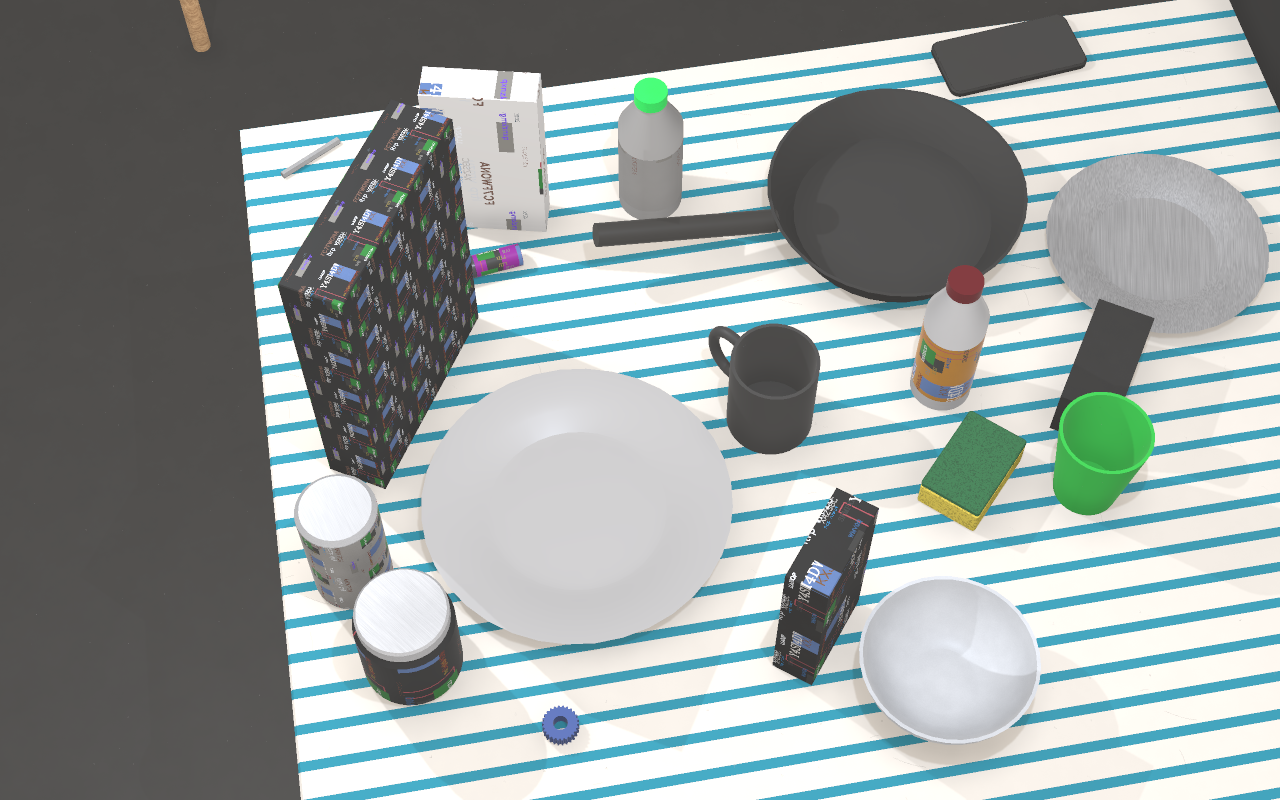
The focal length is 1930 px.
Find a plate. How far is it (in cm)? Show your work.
Pixel: (576, 506)
Edge pixels: (421, 506), (732, 506)
Apparent size = 732 - 421 = 311 px
True size ~ 26.5 cm
Depth = focal length * true size / apparent size = 1930 * 26.5 / 311 = 164.5 cm
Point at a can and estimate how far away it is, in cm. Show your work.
Pixel: (341, 536)
Edge pixels: (305, 553), (382, 527)
Apparent size = sqrt((382 - 305)**2 + (553 - 527)**2) = 81 px
True size ~ 6.4 cm
Depth = focal length * true size / apparent size = 1930 * 6.4 / 81 = 152.5 cm
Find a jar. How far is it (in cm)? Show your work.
Pixel: (407, 636)
Edge pixels: (393, 570), (419, 703)
Apparent size = sqrt((419 - 393)**2 + (703 - 570)**2) = 136 px
True size ~ 11.4 cm
Depth = focal length * true size / apparent size = 1930 * 11.4 / 136 = 161.8 cm
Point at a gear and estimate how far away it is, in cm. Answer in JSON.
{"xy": [563, 733], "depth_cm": 154.6}
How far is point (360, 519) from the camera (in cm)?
152.1
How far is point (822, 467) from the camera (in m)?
1.684
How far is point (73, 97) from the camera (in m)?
3.095
